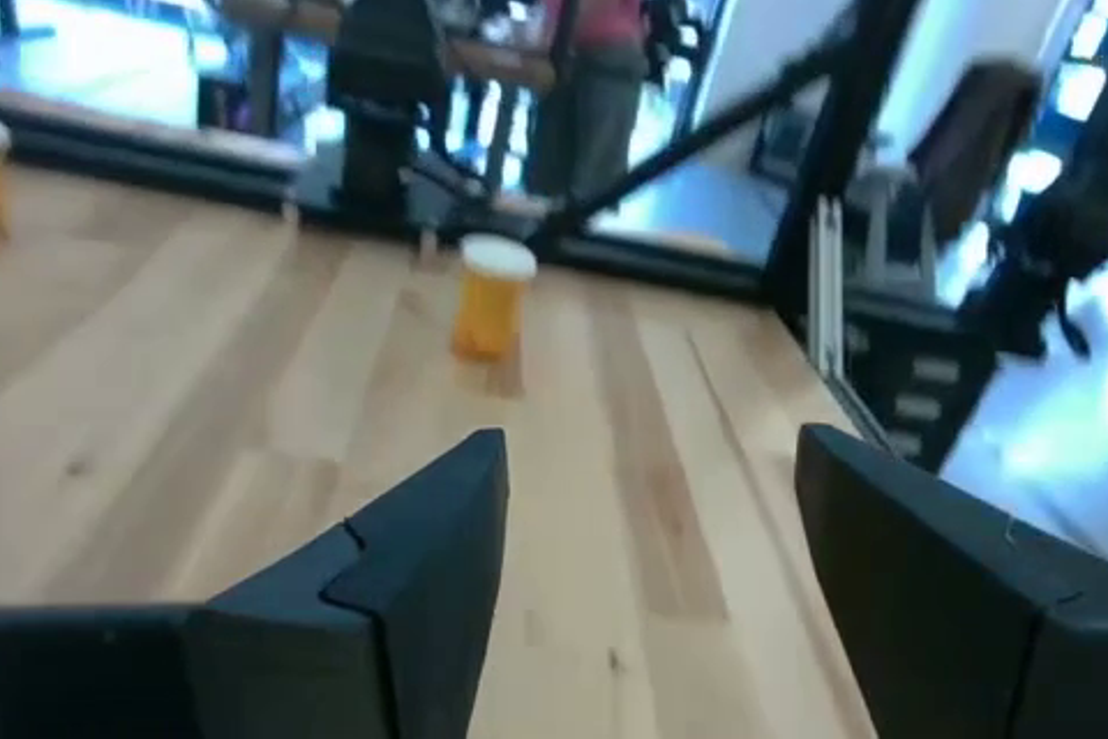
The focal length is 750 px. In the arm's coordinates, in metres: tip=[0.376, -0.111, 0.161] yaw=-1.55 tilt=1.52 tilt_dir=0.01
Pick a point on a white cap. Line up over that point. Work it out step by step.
White cap: pixel (495, 255)
Where the gripper would land: below the picture
Offset right in the picture ≈ -0.044 m
Offset up in the picture ≈ 0.340 m
Picture right, in the arm's axes = (cos(yaw), sin(yaw)) = (cos(-1.55), sin(-1.55)) = (0.021, -1.000)
Picture up, in the arm's axes = (-sin(yaw), cos(yaw)) = (1.000, 0.021)
Move = offset right × picture right + offset up × picture up = -0.044 × (0.021, -1.000) + 0.340 × (1.000, 0.021) = (0.339, 0.051) m
Target = tip + move = (0.376, -0.111) + (0.339, 0.051) = (0.715, -0.060) m
Length of the move = √(0.339² + 0.051²) = 0.343 m
Lined up before the move (within 0.02 m)? 0.343 ≥ 0.02, so no
